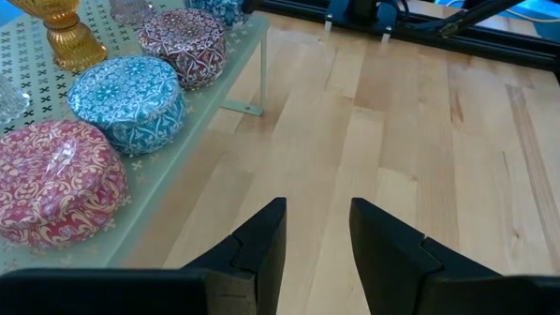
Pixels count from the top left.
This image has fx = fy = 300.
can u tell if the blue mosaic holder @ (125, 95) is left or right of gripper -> Left.
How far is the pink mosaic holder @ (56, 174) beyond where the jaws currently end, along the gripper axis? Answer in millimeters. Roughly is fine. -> 34 millimeters.
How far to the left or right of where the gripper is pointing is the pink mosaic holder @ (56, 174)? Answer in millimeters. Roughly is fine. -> Left: 120 millimeters.
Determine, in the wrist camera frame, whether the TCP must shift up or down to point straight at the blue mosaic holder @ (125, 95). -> Up.
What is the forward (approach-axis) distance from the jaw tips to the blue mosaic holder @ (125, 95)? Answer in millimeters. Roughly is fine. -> 81 millimeters.
